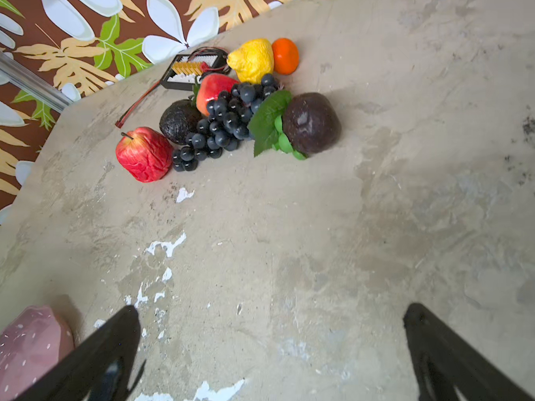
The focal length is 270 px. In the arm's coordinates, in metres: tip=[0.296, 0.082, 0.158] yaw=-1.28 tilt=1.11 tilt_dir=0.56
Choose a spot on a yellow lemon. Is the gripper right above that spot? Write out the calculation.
Yellow lemon: at (250, 59)
Going straight down, the gripper lands at: (358, 342)
Error right in the image ≈ -0.065 m
Error up in the image ≈ 0.271 m
Image right, in the arm's axes = (cos(yaw), sin(yaw)) = (cos(-1.28), sin(-1.28)) = (0.287, -0.958)
Image up, in the arm's axes = (-sin(yaw), cos(yaw)) = (0.958, 0.287)
Move = error right × image right + error up × image up = -0.065 × (0.287, -0.958) + 0.271 × (0.958, 0.287) = (0.241, 0.140) m
New position = tip + move = (0.296, 0.082) + (0.241, 0.140) = (0.537, 0.222) m
Length of the move = √(0.241² + 0.140²) = 0.279 m
Lined up (within 0.02 m)? 0.279 ≥ 0.02, so no
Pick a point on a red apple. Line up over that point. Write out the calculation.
Red apple: at (142, 149)
Going straight down, the gripper lands at: (358, 342)
Error right in the image ≈ -0.234 m
Error up in the image ≈ 0.206 m
Image right, in the arm's axes = (cos(yaw), sin(yaw)) = (cos(-1.28), sin(-1.28)) = (0.287, -0.958)
Image up, in the arm's axes = (-sin(yaw), cos(yaw)) = (0.958, 0.287)
Move = error right × image right + error up × image up = -0.234 × (0.287, -0.958) + 0.206 × (0.958, 0.287) = (0.130, 0.283) m
New position = tip + move = (0.296, 0.082) + (0.130, 0.283) = (0.426, 0.365) m
Length of the move = √(0.130² + 0.283²) = 0.311 m
Lined up already (within 0.02 m)? 0.311 ≥ 0.02, so no
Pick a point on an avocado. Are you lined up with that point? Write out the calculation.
Avocado: at (179, 119)
Going straight down, the gripper lands at: (358, 342)
Error right in the image ≈ -0.185 m
Error up in the image ≈ 0.241 m
Image right, in the arm's axes = (cos(yaw), sin(yaw)) = (cos(-1.28), sin(-1.28)) = (0.287, -0.958)
Image up, in the arm's axes = (-sin(yaw), cos(yaw)) = (0.958, 0.287)
Move = error right × image right + error up × image up = -0.185 × (0.287, -0.958) + 0.241 × (0.958, 0.287) = (0.178, 0.246) m
New position = tip + move = (0.296, 0.082) + (0.178, 0.246) = (0.474, 0.328) m
Length of the move = √(0.178² + 0.246²) = 0.304 m
Lined up (within 0.02 m)? 0.304 ≥ 0.02, so no
